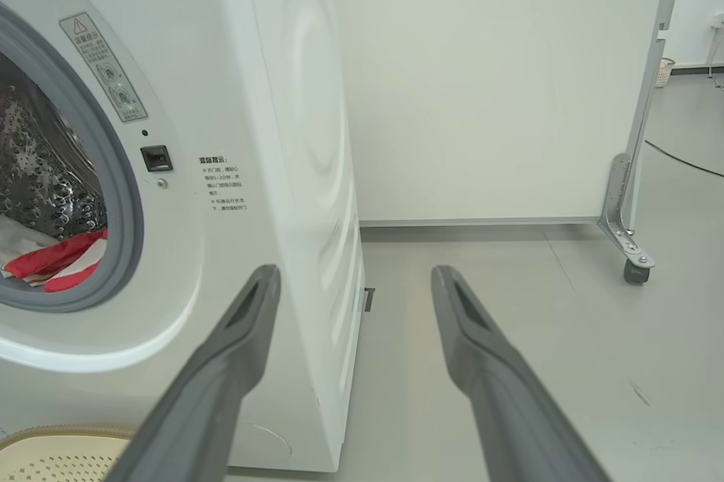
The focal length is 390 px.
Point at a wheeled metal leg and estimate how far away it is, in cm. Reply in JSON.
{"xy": [640, 264], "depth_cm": 78.8}
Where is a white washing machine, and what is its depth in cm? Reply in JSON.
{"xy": [79, 94], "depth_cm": 29.9}
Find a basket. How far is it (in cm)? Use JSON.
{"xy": [34, 476], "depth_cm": 51.3}
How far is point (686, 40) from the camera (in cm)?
234.9
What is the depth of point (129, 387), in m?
0.47
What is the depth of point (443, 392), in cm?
65.8
